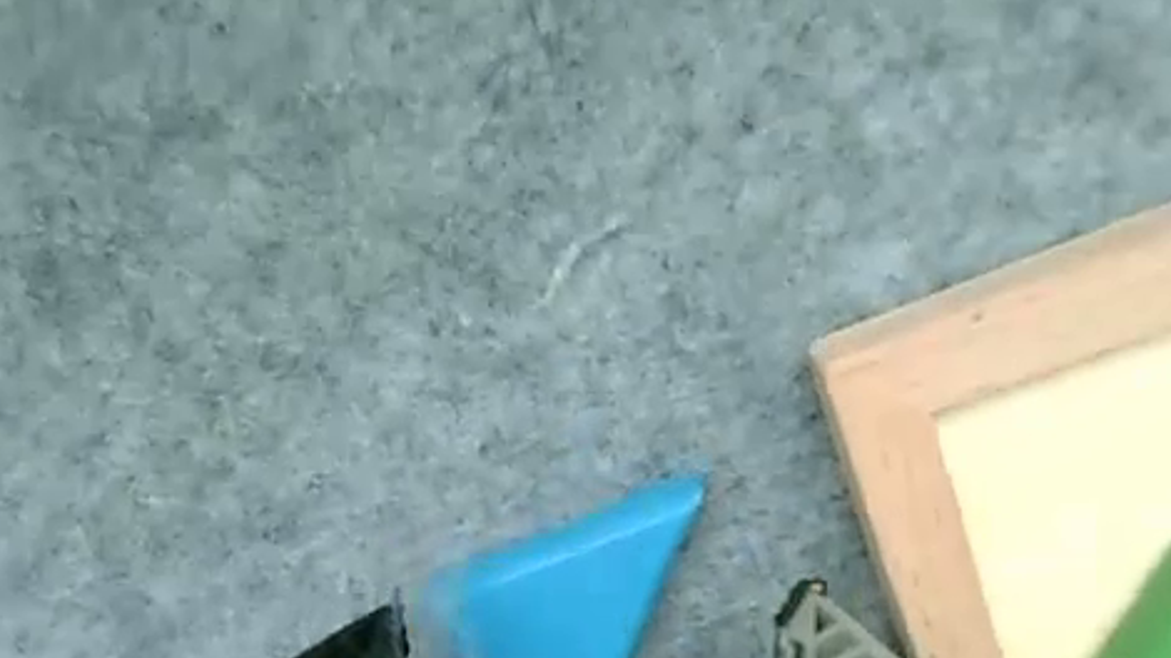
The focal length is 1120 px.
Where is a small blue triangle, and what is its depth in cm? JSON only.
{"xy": [556, 631], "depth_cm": 13.4}
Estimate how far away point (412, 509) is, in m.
0.136
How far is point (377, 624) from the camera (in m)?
0.126
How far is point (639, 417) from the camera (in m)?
0.130
